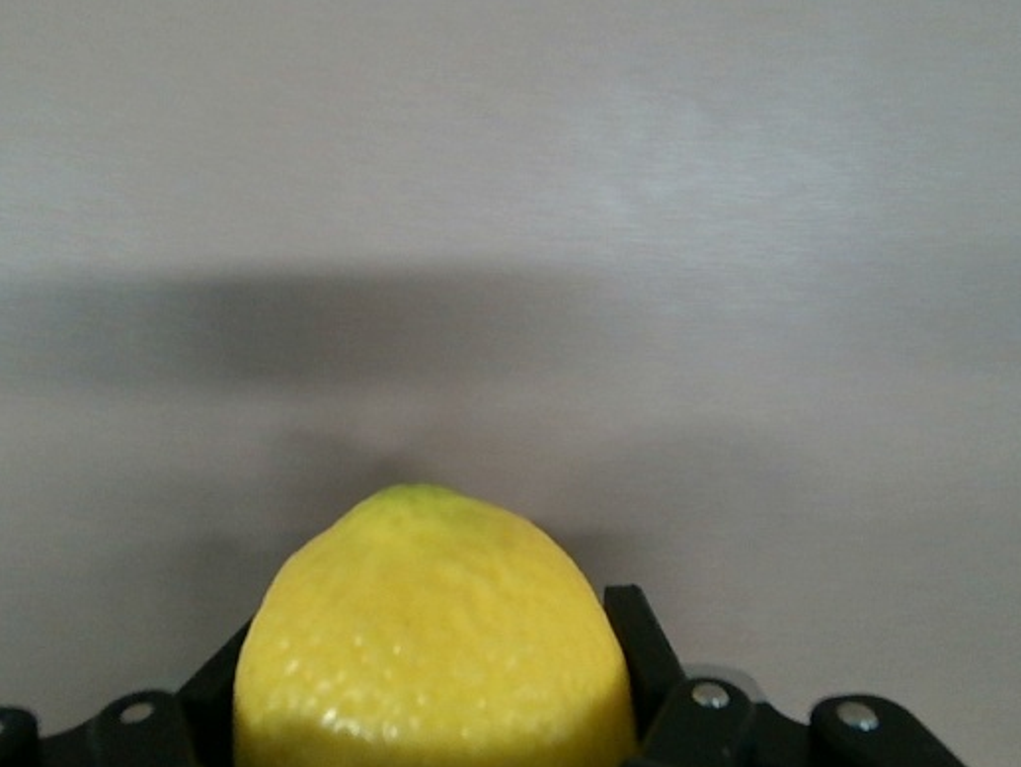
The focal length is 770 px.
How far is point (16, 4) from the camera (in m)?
0.176
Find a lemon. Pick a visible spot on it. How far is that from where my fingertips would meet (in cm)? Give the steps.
Where the fingertips would meet: pixel (458, 611), depth ≈ 16.4 cm
Lemon: pixel (431, 657), depth ≈ 10.4 cm
Ahead = object depth − fingertip depth = 10.4 − 16.4 = -6.0 cm
Right of the fingertips ≈ 0.0 cm
Down from the fingertips ≈ -1.5 cm
Straight-line distance = √(ahead² + right² + down²) = √((-6.0)² + 0.0² + (-1.5)²) = 6.2 cm
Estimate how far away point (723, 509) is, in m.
0.191
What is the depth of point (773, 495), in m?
0.191
